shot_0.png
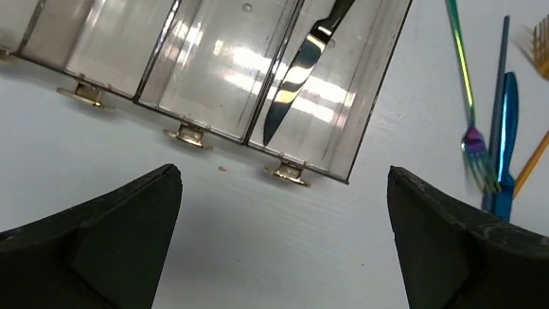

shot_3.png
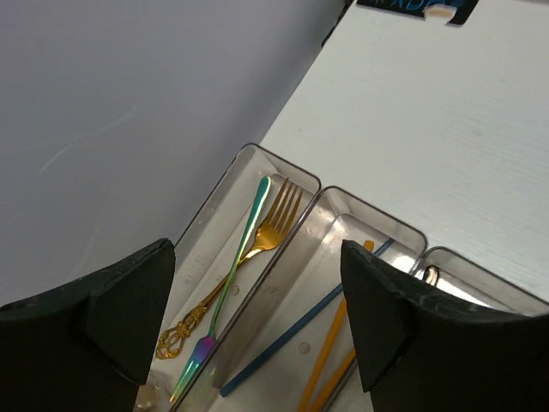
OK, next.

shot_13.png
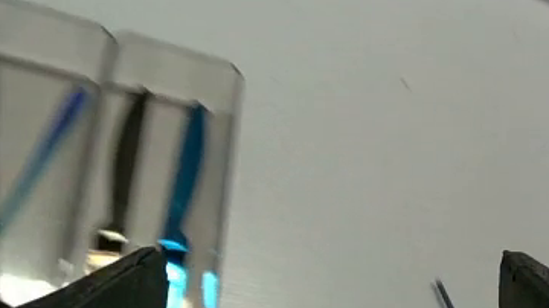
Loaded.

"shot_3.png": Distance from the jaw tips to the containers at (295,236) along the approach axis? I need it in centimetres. 5.5
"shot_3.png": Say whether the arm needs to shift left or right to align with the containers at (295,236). right
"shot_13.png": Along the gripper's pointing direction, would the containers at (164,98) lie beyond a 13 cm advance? yes
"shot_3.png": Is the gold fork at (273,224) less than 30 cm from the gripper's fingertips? yes
